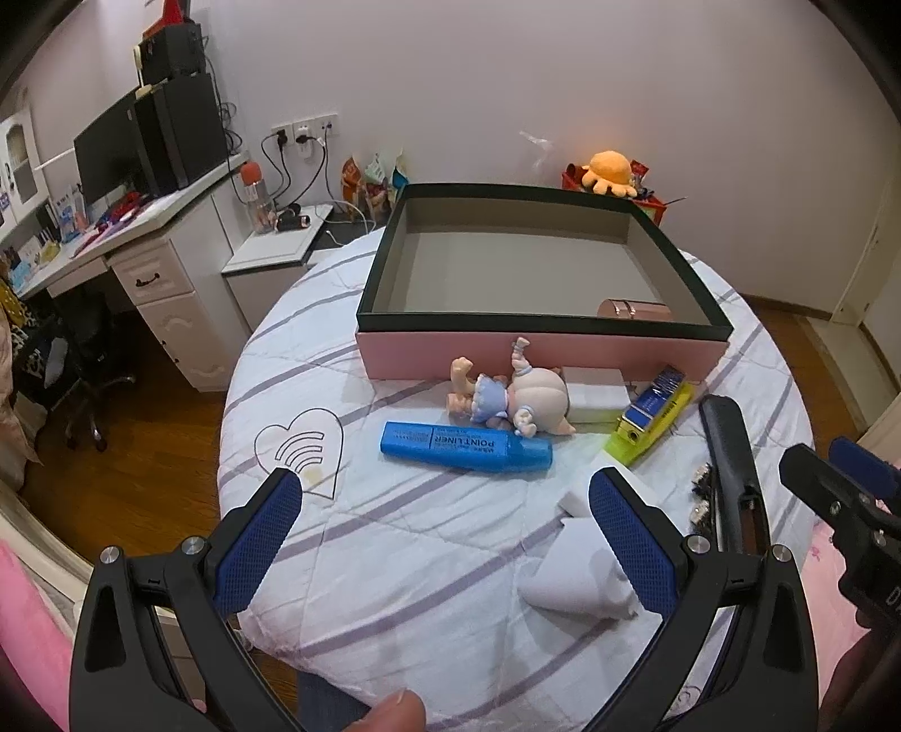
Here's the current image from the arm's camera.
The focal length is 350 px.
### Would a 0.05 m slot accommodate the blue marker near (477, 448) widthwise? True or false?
true

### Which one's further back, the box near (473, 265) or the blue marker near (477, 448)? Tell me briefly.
The box is the farther one.

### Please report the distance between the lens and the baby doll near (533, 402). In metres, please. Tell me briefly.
Somewhere near 0.201 m.

